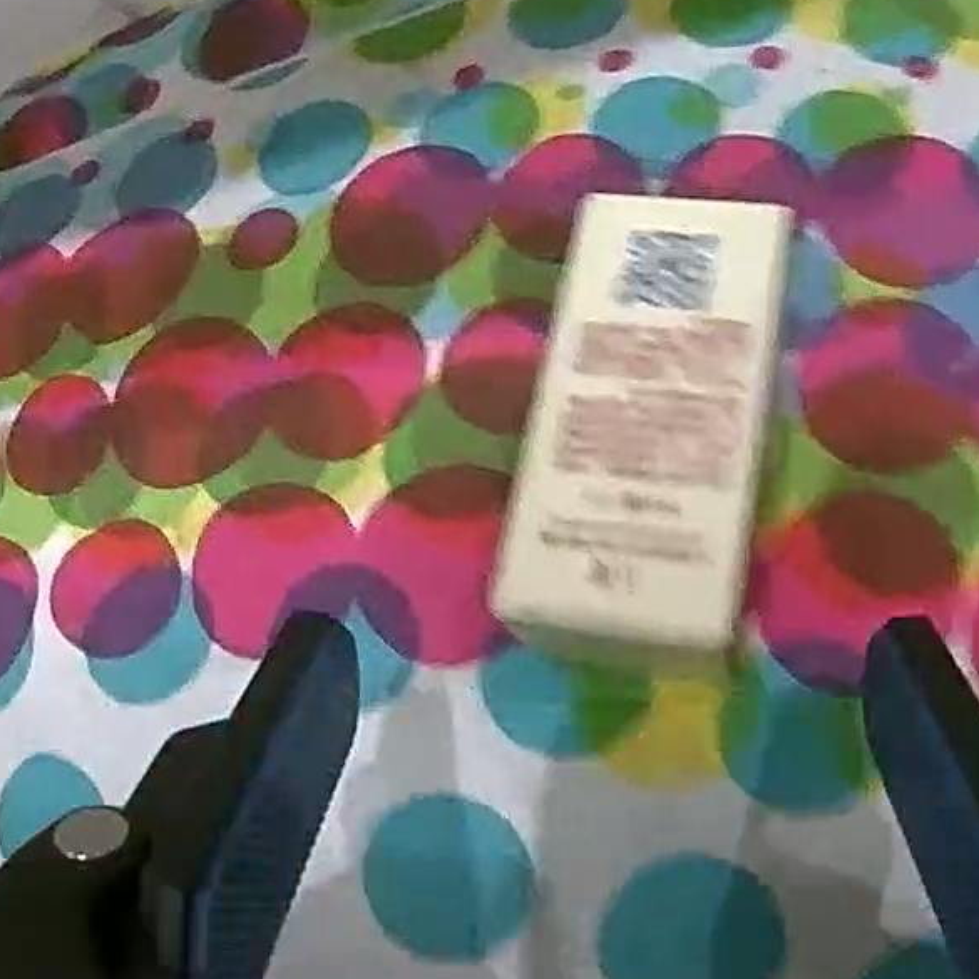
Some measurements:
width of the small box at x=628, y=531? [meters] The real-world width of the small box at x=628, y=531 is close to 0.029 m.
